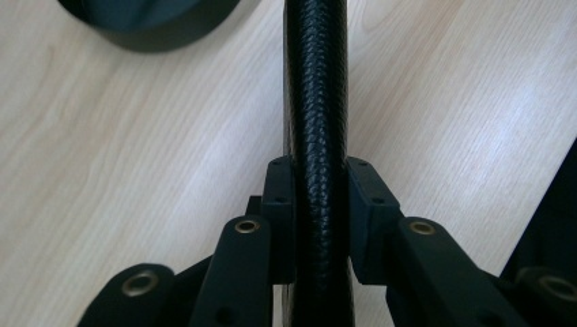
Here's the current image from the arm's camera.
[request] Find the depth of the point at (0, 187). Answer in inches.
[reply] approx. 9.2 inches
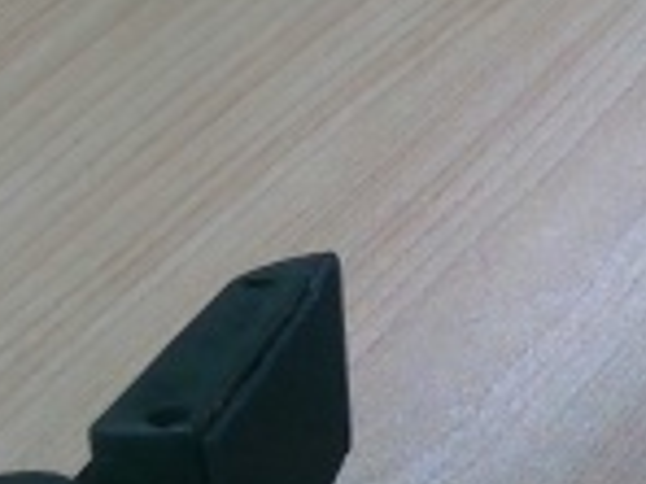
[request] Find the depth of the point at (259, 429). Answer in inches.
[reply] approx. 3.1 inches
